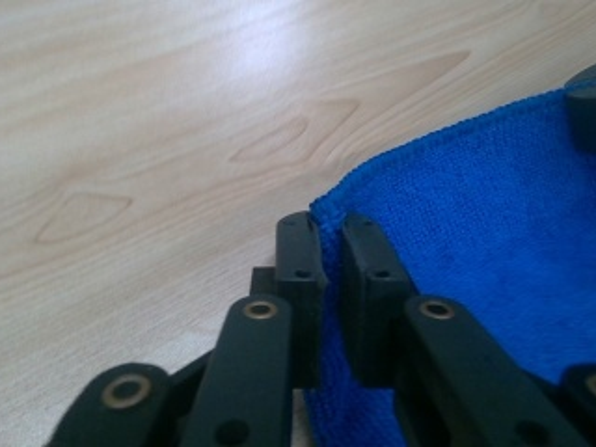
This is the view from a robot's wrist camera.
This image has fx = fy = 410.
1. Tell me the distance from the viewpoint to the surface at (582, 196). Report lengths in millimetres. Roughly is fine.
134
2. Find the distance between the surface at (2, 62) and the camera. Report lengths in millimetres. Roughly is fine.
157
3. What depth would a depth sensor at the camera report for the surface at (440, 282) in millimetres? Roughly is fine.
119
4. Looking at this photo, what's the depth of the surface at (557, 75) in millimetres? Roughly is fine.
200
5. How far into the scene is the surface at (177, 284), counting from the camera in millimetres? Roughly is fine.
122
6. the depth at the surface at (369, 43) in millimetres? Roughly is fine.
193
